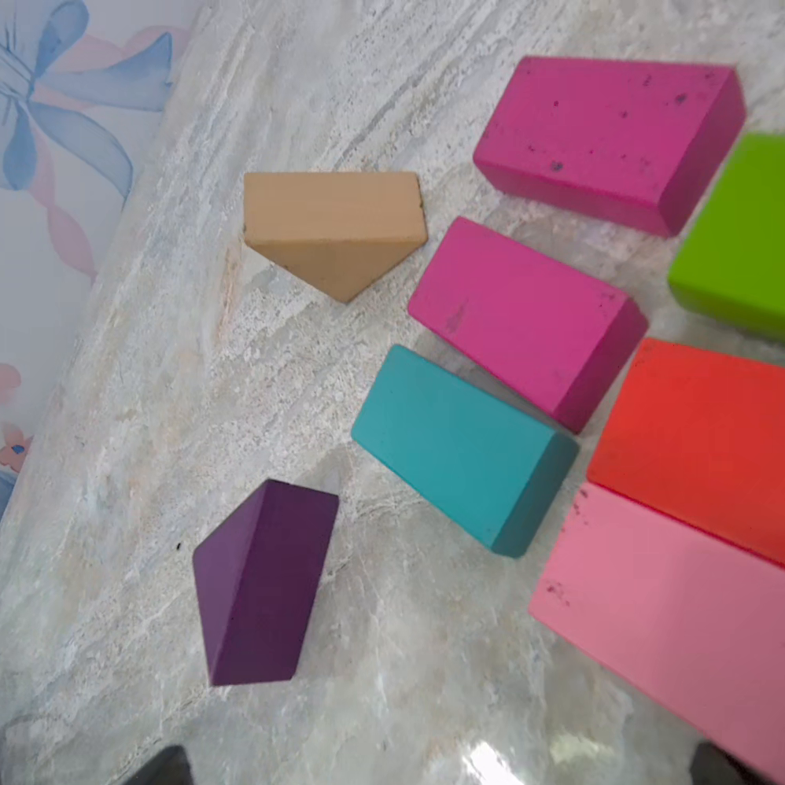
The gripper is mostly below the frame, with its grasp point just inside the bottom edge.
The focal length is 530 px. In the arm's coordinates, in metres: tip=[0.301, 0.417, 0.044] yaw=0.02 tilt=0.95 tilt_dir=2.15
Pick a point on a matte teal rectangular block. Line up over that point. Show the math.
Matte teal rectangular block: pixel (480, 457)
Where the gripper would land: (535, 748)
Gap right in the picture ≈ -0.003 m
Gap up in the picture ≈ 0.061 m
Picture right, in the arm's axes = (cos(yaw), sin(yaw)) = (cos(0.02), sin(0.02)) = (1.000, 0.020)
Picture up, in the arm's axes = (-sin(yaw), cos(yaw)) = (-0.020, 1.000)
Move = gap right × picture right + gap up × picture up = -0.003 × (1.000, 0.020) + 0.061 × (-0.020, 1.000) = (-0.004, 0.061) m
New position = tip + move = (0.301, 0.417) + (-0.004, 0.061) = (0.297, 0.478) m
Distance to move = √((-0.004)² + 0.061²) = 0.061 m
Lined up to begin with (within 0.02 m)? 0.061 ≥ 0.02, so no
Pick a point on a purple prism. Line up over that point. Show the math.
Purple prism: pixel (259, 558)
Where the gripper would land: (535, 748)
Gap right in the picture ≈ -0.074 m
Gap up in the picture ≈ 0.043 m
Picture right, in the arm's axes = (cos(yaw), sin(yaw)) = (cos(0.02), sin(0.02)) = (1.000, 0.020)
Picture up, in the arm's axes = (-sin(yaw), cos(yaw)) = (-0.020, 1.000)
Move = gap right × picture right + gap up × picture up = -0.074 × (1.000, 0.020) + 0.043 × (-0.020, 1.000) = (-0.075, 0.042) m
New position = tip + move = (0.301, 0.417) + (-0.075, 0.042) = (0.226, 0.459) m
Distance to move = √((-0.075)² + 0.042²) = 0.086 m
Lined up to begin with (within 0.02 m)? 0.086 ≥ 0.02, so no
